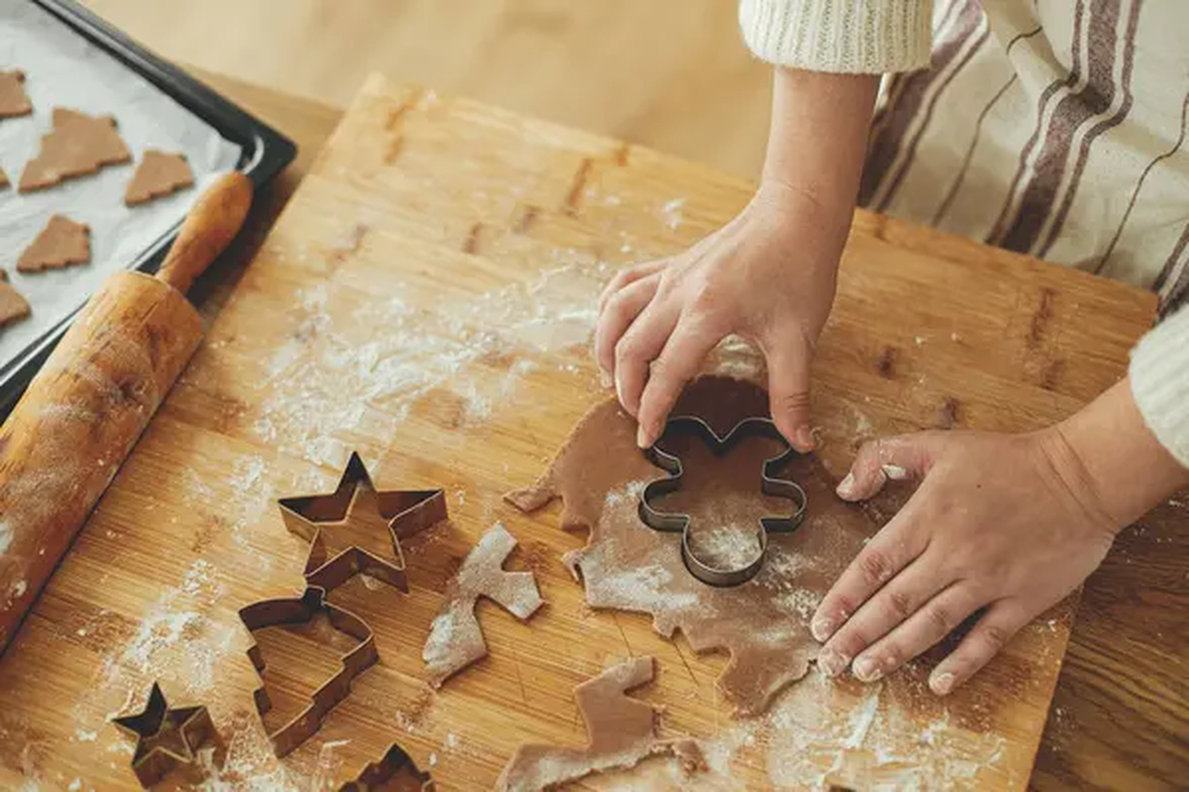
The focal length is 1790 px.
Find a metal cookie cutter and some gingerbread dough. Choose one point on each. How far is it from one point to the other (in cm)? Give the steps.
Metal cookie cutter: at (329, 686), depth ~ 82.7 cm
Gingerbread dough: at (714, 507), depth ~ 89.0 cm
Gap in the image plane ~ 19.8 cm
Depth gap = 89.0 - 82.7 = 6.3 cm
Distance = sqrt(gap in the image plane**2 + depth gap**2) = sqrt(19.8**2 + 6.3**2) = 20.8 cm
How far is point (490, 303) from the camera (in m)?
0.965
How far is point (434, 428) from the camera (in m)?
0.923
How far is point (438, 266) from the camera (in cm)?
98.0
